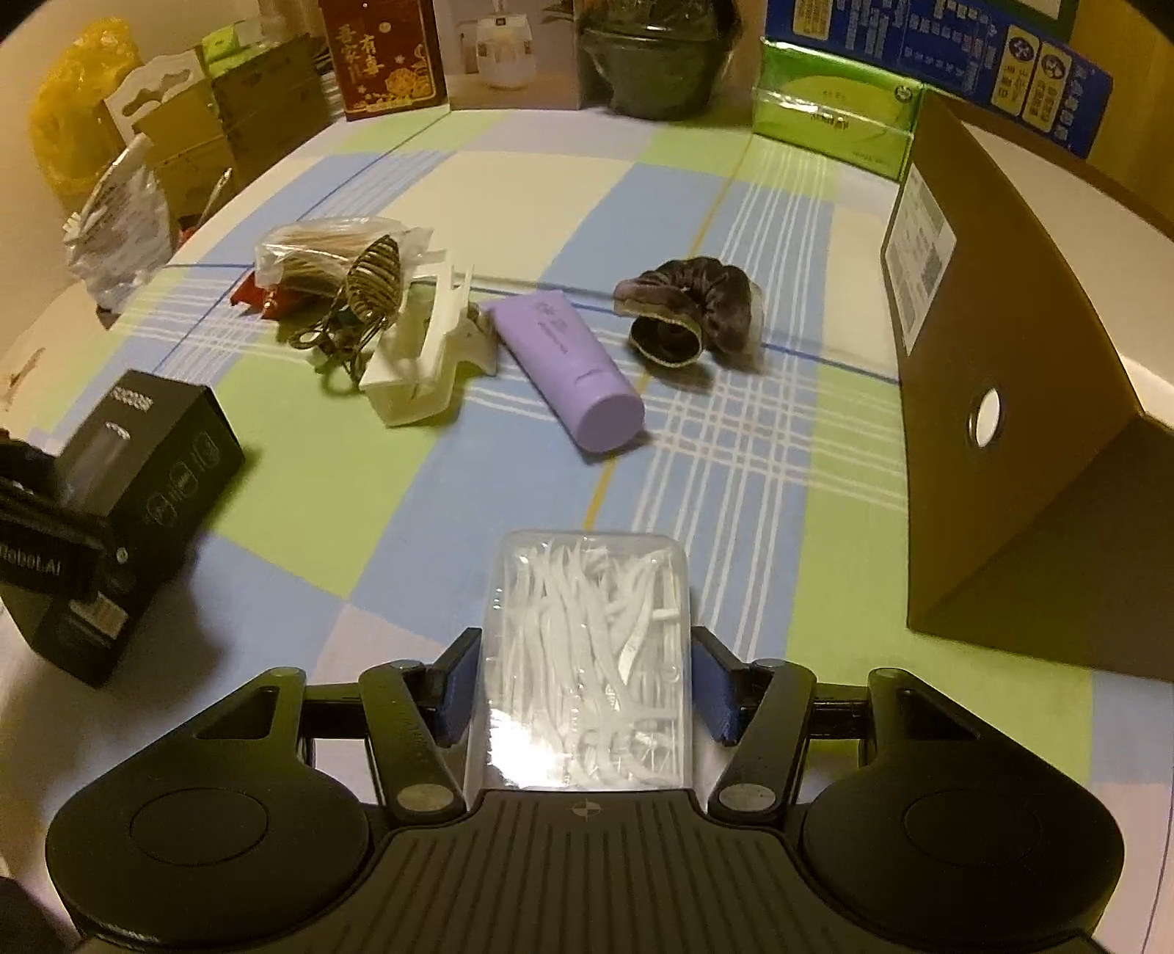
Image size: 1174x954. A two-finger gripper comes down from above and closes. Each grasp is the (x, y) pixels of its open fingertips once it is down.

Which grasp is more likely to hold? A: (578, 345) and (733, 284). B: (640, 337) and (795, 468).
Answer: A

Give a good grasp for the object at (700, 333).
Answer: [[590, 316], [779, 344]]

